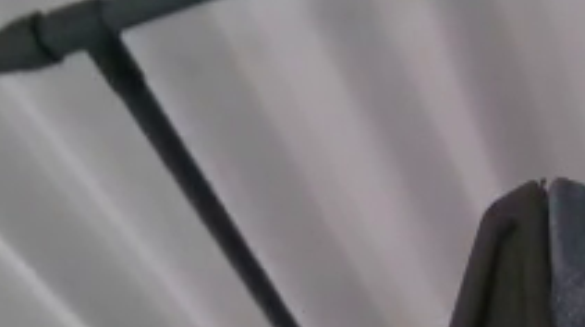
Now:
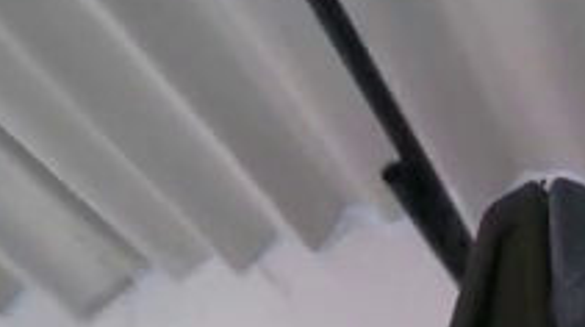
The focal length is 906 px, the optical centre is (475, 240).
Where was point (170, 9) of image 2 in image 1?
[54, 219]
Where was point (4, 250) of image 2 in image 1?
out of view
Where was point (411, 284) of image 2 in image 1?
out of view
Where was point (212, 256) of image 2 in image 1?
out of view
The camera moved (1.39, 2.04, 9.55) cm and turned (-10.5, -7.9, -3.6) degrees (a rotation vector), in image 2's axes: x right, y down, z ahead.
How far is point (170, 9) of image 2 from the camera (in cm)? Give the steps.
In image 1: (54, 219)
Lens distortion: small
Corrected for the turn = (54, 219) rotated by (10.5, 7.9, 3.6) degrees = (197, 34)
Parallax in x = 197 − 170 = 27 px
Pixels from centre = 197 − 475 = -278 px
Depth = (focal length × move right − pixels from centre × move ahead) / parallax = (906 × 1.39 − (-278) × 9.55) / 27 = (1259.34 − (-2654.9)) / 27 = 3914.24 / 27 = 145.0 cm
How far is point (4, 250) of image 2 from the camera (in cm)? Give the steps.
In image 1: out of view, so can't triangulate
Estimated depth ≈ 186.1 cm
